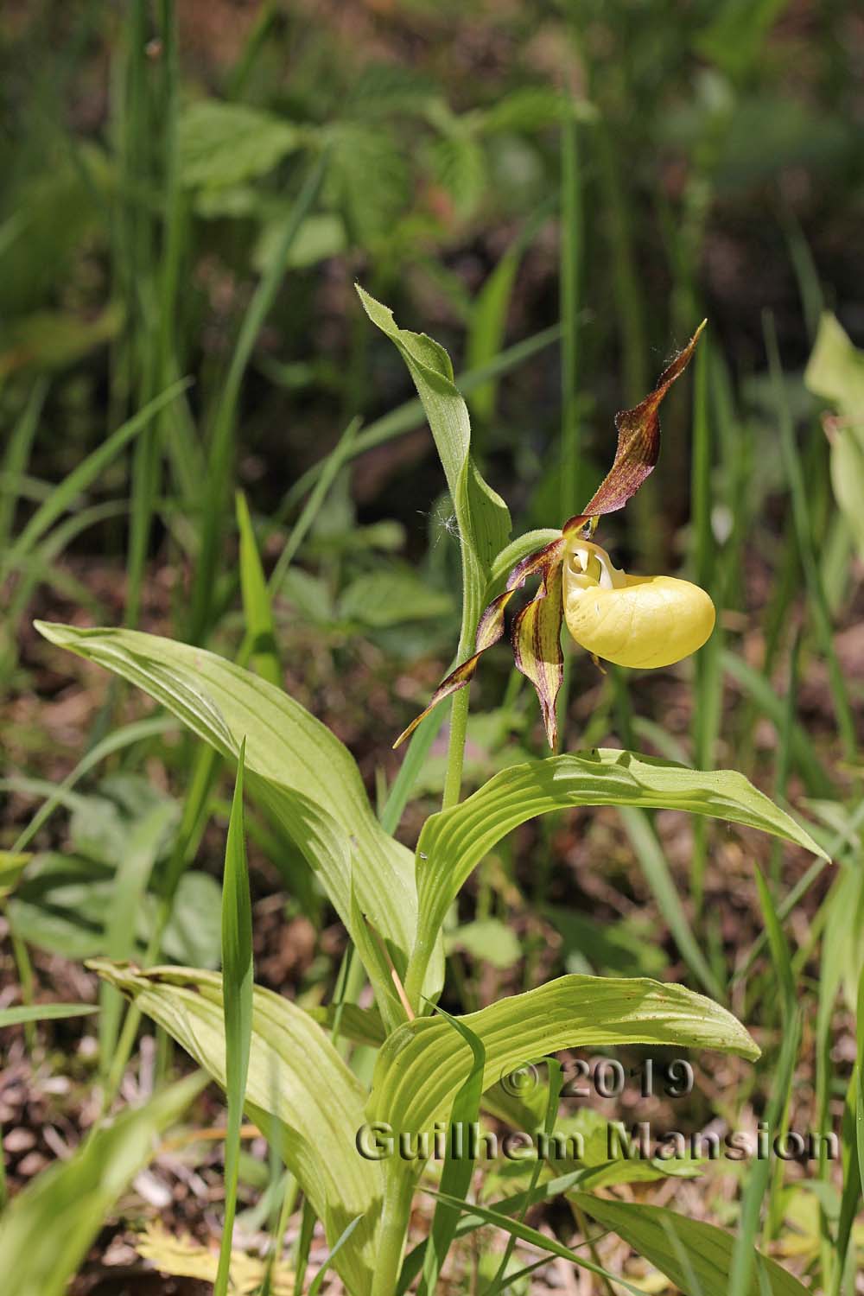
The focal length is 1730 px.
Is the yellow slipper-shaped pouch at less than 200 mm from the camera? No.
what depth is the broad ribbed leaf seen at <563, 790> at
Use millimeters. 353 mm.
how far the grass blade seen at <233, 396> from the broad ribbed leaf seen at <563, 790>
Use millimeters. 207 mm.
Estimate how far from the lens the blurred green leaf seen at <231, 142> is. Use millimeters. 594 mm.
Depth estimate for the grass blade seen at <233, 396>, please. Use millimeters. 510 mm.
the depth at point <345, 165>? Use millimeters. 586 mm.
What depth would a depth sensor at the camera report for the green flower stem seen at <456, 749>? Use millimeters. 376 mm.
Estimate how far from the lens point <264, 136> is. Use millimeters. 596 mm.
